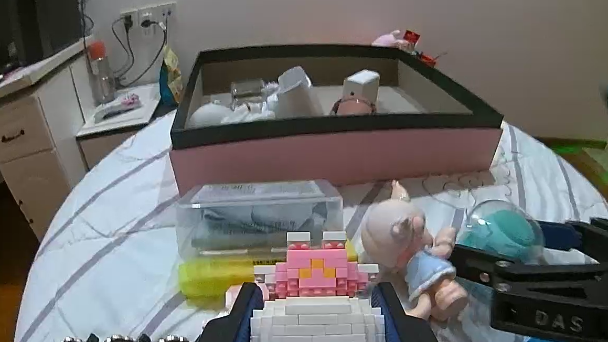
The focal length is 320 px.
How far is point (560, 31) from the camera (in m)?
1.383
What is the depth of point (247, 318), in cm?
9.3
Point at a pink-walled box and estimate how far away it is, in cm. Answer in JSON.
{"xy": [430, 126], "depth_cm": 23.8}
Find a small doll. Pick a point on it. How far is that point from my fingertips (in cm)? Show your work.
Where the fingertips would meet: pixel (313, 291), depth: about 13.1 cm
Small doll: pixel (398, 242), depth: about 16.7 cm
Forward = object depth - fingertip depth = 16.7 - 13.1 = 3.6 cm
Right of the fingertips: about 4.5 cm
Down from the fingertips: about -1.6 cm
Total distance = sqrt(forward^2 + right^2 + down^2) = sqrt(3.6^2 + 4.5^2 + (-1.6)^2) = 6.0 cm
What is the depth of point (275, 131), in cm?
21.3
